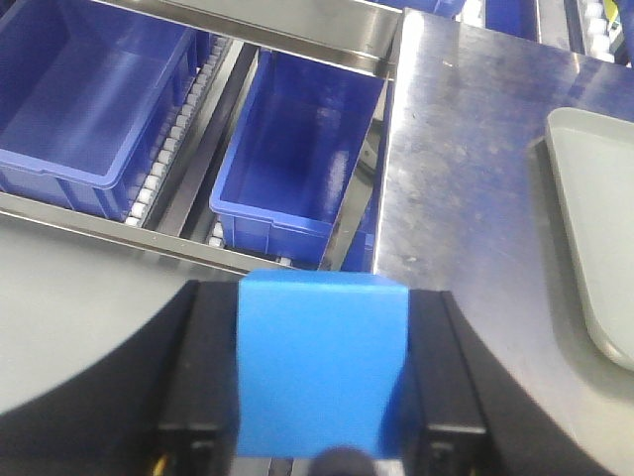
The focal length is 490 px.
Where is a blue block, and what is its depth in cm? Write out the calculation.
Pixel: (322, 336)
Edge pixels: (320, 451), (324, 271)
Size in the image = √((324 − 320)² + (451 − 271)²) = 180 px
Actual size ≈ 3.6 cm
Depth = focal length × actual size / size in the image = 490 × 3.6 / 180 = 9.8 cm
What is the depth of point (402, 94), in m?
0.431
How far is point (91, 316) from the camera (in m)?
1.046
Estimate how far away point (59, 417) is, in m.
0.065
